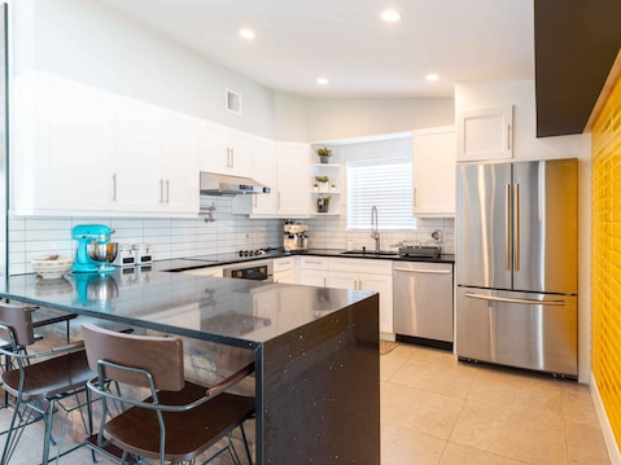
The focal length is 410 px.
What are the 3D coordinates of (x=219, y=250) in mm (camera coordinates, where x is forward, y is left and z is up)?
(4498, 975, -190)

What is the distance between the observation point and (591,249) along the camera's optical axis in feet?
10.2

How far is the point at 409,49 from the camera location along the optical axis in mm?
3082

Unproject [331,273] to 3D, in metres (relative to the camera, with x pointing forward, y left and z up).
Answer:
(4.55, -0.23, -0.45)

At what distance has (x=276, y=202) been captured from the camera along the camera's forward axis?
476cm

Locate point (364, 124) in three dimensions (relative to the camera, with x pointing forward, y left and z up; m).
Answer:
(4.75, -0.64, 1.26)

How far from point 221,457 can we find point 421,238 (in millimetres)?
3341

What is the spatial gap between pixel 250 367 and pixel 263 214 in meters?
3.26

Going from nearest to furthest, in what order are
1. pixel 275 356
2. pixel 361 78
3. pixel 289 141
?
pixel 275 356, pixel 361 78, pixel 289 141

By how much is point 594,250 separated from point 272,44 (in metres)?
2.95

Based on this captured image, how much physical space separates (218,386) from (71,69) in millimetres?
2639

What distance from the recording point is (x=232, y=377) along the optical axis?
134cm

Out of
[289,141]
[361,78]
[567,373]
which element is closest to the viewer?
[567,373]

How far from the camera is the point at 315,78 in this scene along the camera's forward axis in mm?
4075

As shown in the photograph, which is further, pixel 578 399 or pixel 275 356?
pixel 578 399

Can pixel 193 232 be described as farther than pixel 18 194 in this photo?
Yes

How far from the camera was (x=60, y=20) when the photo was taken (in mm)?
2774

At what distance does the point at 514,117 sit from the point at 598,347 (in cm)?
190

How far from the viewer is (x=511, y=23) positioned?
2537 mm

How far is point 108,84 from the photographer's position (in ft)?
10.2

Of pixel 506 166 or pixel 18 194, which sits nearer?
pixel 18 194

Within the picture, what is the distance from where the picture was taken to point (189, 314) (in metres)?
1.68

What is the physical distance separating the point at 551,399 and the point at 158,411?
2.88 metres
